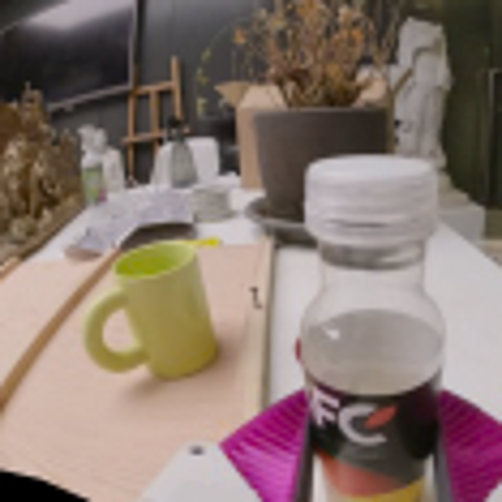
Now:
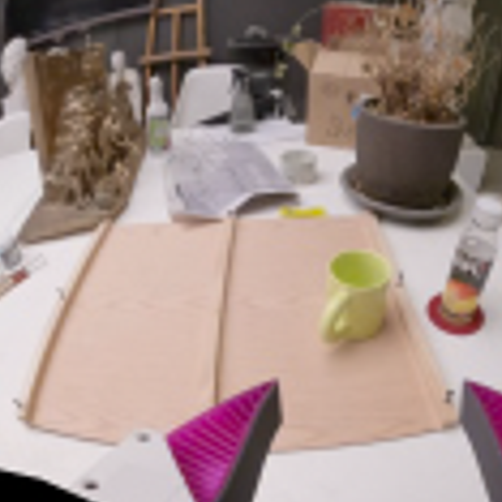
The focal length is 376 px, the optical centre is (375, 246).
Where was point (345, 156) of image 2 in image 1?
hidden
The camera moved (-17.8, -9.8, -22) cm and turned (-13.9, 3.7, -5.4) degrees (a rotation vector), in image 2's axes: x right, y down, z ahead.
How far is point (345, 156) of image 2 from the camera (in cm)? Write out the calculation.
In image 1: hidden, so can't triangulate
Estimated depth ≈ 101.3 cm
